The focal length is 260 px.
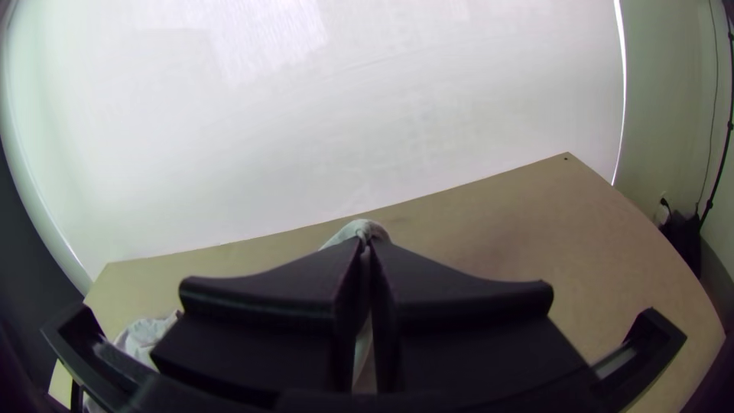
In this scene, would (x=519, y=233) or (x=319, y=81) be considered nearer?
(x=519, y=233)

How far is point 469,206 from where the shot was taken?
33.1 cm

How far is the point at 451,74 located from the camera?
0.341 metres

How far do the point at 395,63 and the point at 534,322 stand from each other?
346mm

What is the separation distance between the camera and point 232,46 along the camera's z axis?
0.305 metres

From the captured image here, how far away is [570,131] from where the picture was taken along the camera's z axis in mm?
386

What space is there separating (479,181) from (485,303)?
367 millimetres

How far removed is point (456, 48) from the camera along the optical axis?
0.325m

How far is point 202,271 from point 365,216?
0.299 metres

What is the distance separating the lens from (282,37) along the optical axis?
30.7 centimetres

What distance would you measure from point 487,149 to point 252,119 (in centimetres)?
36.6

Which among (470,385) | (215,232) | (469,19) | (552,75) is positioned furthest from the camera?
(215,232)

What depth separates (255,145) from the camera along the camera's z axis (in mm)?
372

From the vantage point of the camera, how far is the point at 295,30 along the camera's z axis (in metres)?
0.304

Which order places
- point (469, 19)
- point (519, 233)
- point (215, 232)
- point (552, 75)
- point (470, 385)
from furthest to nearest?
point (215, 232), point (552, 75), point (469, 19), point (519, 233), point (470, 385)

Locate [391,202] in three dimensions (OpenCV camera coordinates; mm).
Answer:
(41, 45, 419)

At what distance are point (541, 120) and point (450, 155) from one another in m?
0.186

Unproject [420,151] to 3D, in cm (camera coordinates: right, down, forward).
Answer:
(8.3, -3.5, 38.8)

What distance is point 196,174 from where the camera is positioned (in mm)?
387

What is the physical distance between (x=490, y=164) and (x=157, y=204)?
0.635m

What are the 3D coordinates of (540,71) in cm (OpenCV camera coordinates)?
(28.8, -17.0, 33.9)

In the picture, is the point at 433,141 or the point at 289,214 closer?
the point at 433,141

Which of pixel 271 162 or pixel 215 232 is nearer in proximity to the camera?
pixel 271 162
